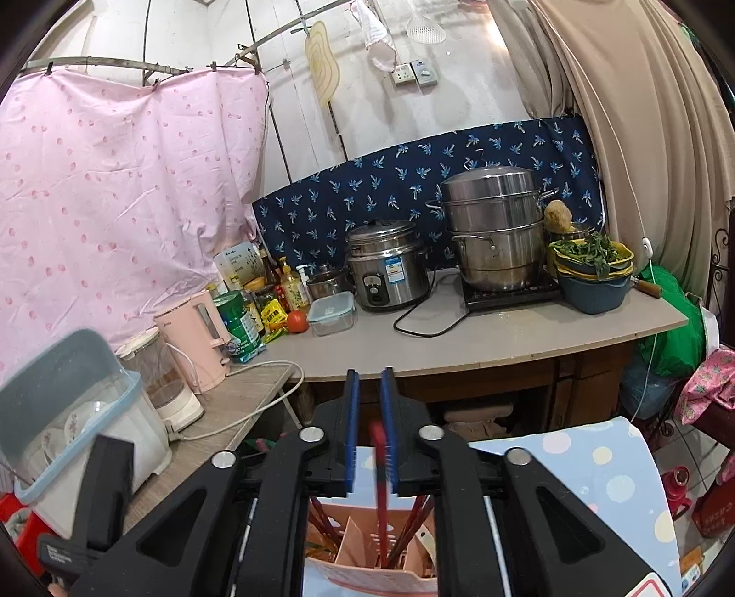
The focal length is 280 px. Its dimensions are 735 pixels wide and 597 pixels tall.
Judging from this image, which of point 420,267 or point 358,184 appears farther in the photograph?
point 358,184

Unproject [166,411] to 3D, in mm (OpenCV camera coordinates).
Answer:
(-480, 244, 515)

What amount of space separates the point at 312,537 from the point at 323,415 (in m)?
0.267

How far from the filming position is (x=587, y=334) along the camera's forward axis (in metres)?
0.504

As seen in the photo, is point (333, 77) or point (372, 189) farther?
point (372, 189)

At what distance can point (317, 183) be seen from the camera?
3.500ft

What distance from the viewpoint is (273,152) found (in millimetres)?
1147

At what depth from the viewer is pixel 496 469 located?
0.066 metres

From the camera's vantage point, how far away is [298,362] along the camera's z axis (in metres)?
0.762

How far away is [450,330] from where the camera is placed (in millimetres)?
706

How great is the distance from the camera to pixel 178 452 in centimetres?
44.3

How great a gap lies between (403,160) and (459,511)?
108.5cm

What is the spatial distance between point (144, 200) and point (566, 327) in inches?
49.06

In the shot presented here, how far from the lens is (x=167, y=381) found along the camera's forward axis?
0.585 meters

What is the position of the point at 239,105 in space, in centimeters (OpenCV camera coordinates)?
(-56.7, -88.6, 91.0)

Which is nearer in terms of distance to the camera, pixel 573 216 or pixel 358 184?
pixel 573 216

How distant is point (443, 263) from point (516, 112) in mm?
748

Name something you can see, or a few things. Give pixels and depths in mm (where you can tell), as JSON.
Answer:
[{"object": "blurred red chopstick", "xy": [381, 459]}, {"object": "rice cooker", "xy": [386, 271], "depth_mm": 848}, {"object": "counter", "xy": [505, 340], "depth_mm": 596}, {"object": "steel steamer pot", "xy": [494, 229], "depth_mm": 645}, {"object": "pink kettle", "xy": [195, 335], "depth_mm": 646}, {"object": "lidded dish box", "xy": [77, 413]}]
